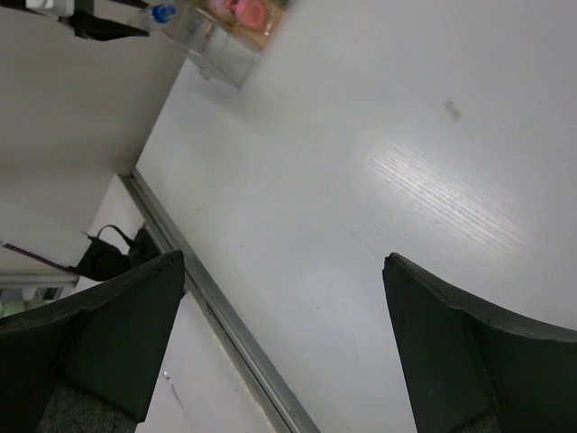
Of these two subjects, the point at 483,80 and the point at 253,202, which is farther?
the point at 253,202

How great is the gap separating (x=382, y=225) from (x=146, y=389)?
329mm

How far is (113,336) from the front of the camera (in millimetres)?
93

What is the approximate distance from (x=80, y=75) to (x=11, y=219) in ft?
1.092

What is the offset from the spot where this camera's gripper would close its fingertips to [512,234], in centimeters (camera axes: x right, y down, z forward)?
(20.6, 0.0, 17.5)

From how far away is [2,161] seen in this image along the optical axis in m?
0.672

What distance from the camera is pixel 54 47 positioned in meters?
0.618

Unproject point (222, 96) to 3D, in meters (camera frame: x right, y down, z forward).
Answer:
(-0.132, -0.207, 0.626)

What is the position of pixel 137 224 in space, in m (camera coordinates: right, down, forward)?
(-0.330, 0.021, 0.732)

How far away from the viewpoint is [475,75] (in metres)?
0.364

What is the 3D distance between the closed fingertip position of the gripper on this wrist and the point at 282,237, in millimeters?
345

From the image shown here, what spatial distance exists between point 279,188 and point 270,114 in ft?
0.402

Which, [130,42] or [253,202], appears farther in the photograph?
[130,42]

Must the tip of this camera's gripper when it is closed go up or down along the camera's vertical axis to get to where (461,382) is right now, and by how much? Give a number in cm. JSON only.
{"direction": "down", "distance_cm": 1.9}

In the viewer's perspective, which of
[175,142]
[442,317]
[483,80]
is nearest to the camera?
[442,317]

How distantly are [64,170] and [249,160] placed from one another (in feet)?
1.517

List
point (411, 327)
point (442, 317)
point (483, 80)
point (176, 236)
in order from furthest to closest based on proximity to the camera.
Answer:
1. point (176, 236)
2. point (483, 80)
3. point (411, 327)
4. point (442, 317)

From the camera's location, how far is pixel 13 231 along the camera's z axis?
478mm

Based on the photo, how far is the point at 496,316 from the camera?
8.1cm

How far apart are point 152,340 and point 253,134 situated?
1.554 feet

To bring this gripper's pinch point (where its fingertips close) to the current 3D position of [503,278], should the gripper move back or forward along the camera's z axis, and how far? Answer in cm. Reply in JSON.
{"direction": "forward", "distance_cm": 17.4}

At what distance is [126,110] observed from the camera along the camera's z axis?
75.3cm

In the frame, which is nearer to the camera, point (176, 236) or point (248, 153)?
point (248, 153)

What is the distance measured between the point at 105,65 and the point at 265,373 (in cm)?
63.5

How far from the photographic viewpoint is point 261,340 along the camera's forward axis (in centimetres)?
49.3

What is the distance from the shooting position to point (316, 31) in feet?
1.669

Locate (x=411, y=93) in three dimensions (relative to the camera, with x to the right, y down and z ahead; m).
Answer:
(0.133, -0.139, 0.406)
